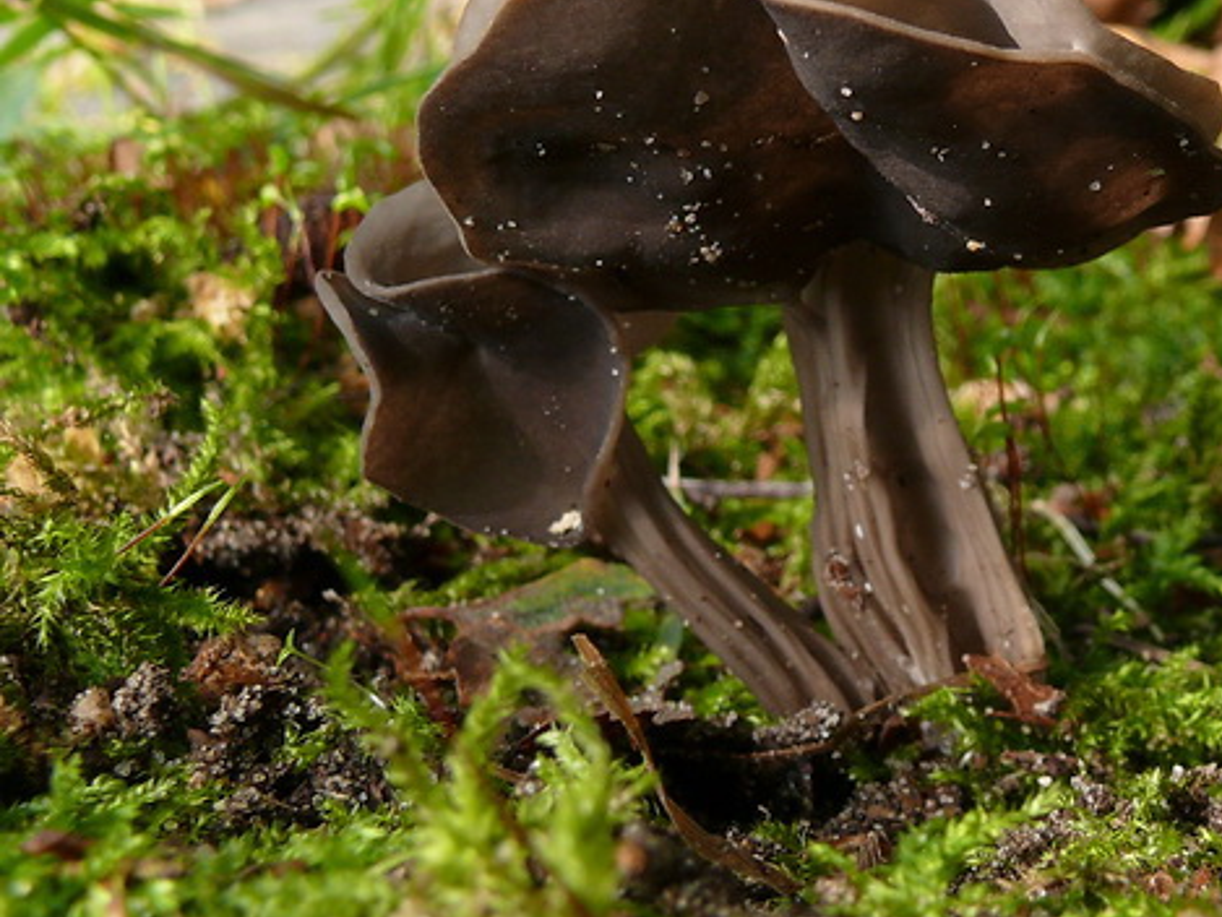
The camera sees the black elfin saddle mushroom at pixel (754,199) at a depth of 15.3 cm.
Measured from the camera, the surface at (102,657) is 15.8 cm away.
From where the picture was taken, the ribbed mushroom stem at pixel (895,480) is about 17.0 cm away.
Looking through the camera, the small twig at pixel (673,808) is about 14.7 cm away.
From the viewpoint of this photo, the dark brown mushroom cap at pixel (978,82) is 14.0 cm away.
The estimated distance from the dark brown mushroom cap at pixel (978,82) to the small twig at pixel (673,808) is 5.3 cm.
